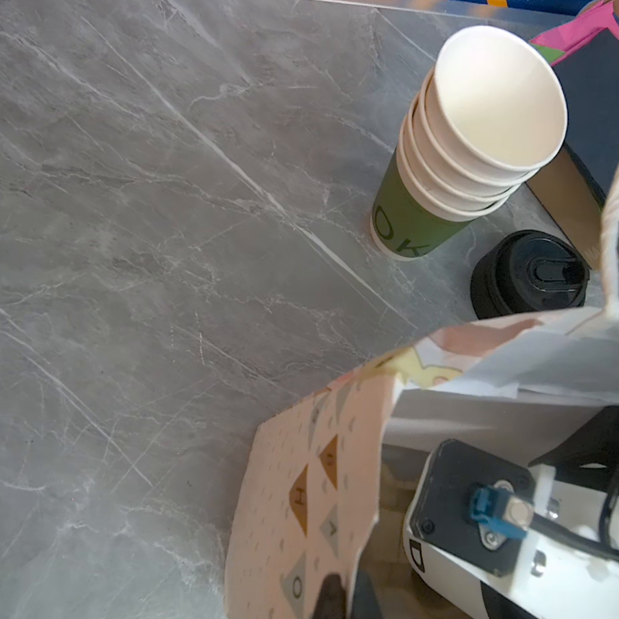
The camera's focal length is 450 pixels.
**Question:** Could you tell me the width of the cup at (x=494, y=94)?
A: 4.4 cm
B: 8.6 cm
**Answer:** B

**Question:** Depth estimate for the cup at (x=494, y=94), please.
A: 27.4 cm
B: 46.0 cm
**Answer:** A

